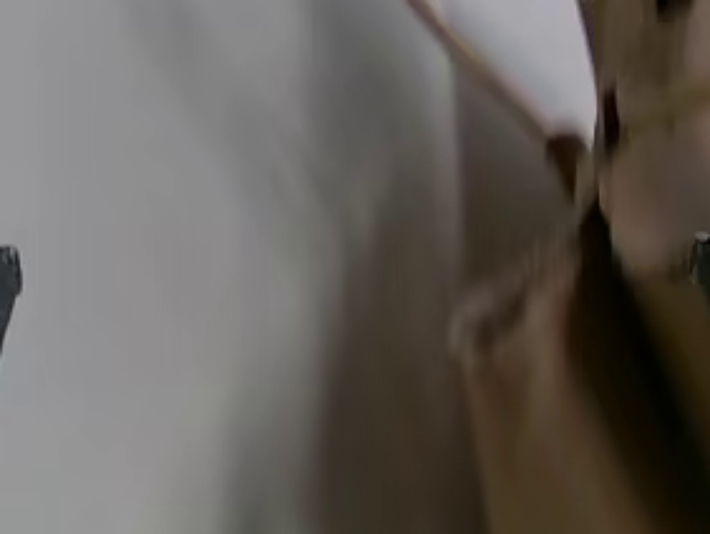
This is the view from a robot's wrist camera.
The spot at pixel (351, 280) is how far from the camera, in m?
The z-distance from the camera to the spot at pixel (351, 280) is 0.208 m.

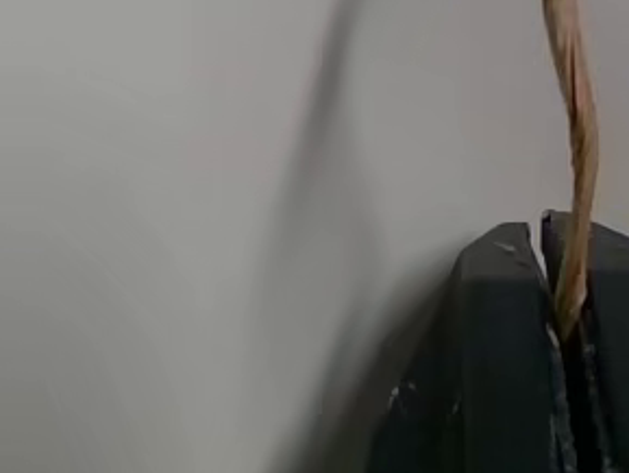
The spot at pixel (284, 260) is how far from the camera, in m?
The z-distance from the camera to the spot at pixel (284, 260) is 0.086 m.

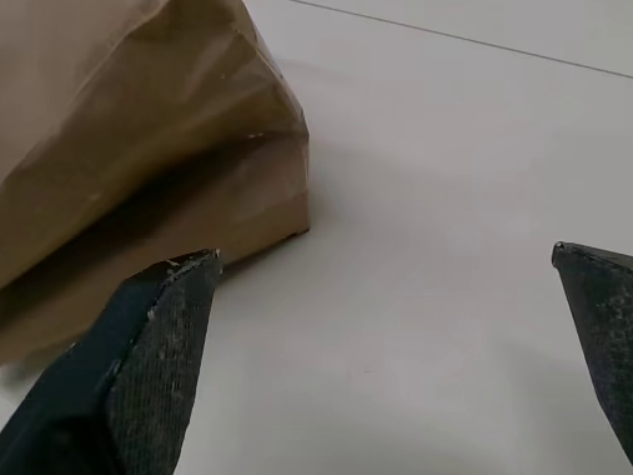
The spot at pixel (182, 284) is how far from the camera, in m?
The z-distance from the camera to the spot at pixel (182, 284) is 0.084 m.

